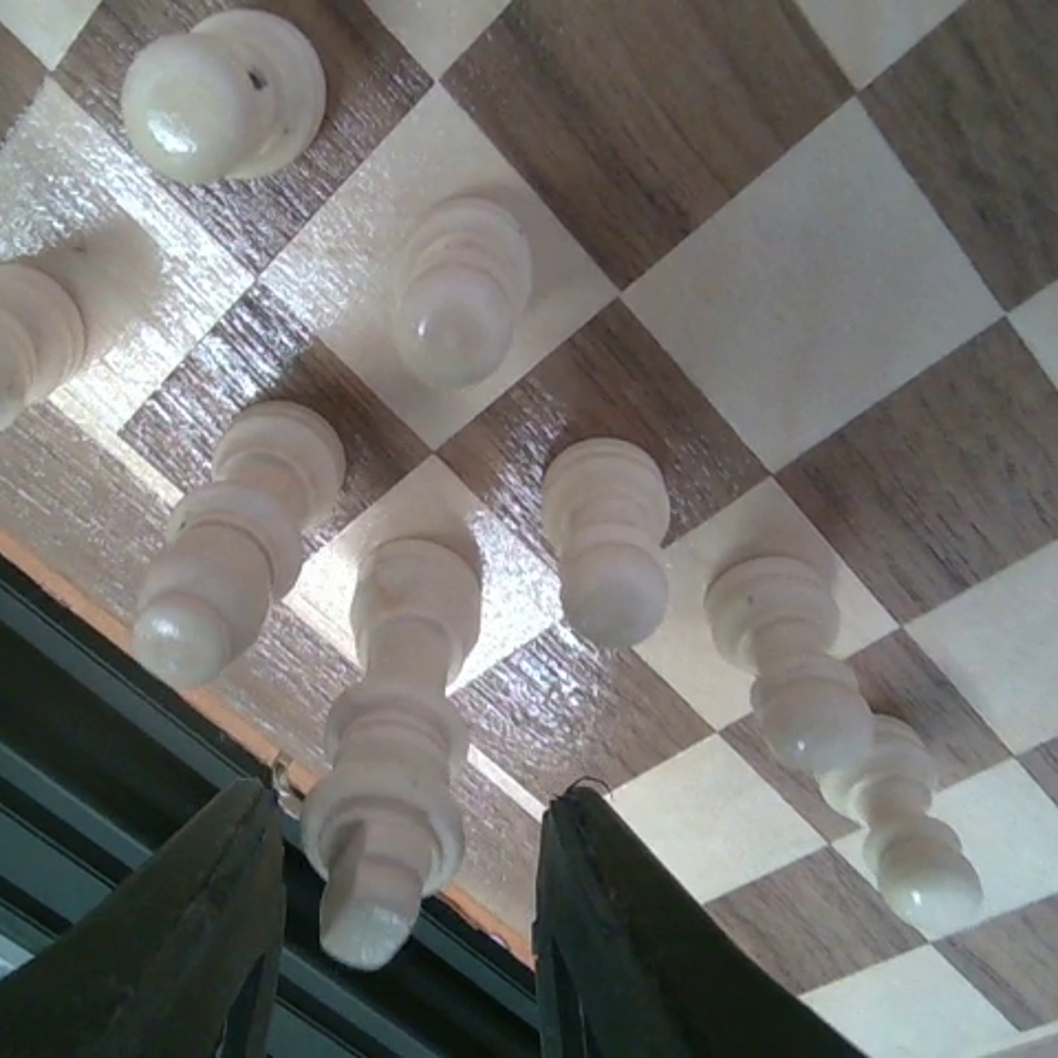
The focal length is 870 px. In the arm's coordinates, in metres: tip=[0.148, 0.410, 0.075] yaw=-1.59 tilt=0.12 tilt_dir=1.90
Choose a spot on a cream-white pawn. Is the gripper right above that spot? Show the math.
Cream-white pawn: at (223, 98)
Spot straight below the gripper: (418, 833)
Gap right in the image ~ -0.017 m
Gap up in the image ~ 0.073 m
Image right, in the arm's axes = (cos(yaw), sin(yaw)) = (cos(-1.59), sin(-1.59)) = (-0.019, -1.000)
Image up, in the arm's axes = (-sin(yaw), cos(yaw)) = (1.000, -0.019)
Move = gap right * image right + gap up * image up = -0.017 * (-0.019, -1.000) + 0.073 * (1.000, -0.019) = (0.073, 0.016) m
New position = tip + move = (0.148, 0.410) + (0.073, 0.016) = (0.221, 0.426) m
Length of the move = sqrt(0.073**2 + 0.016**2) = 0.075 m
Lined up (within 0.02 m)? 0.075 >= 0.02, so no
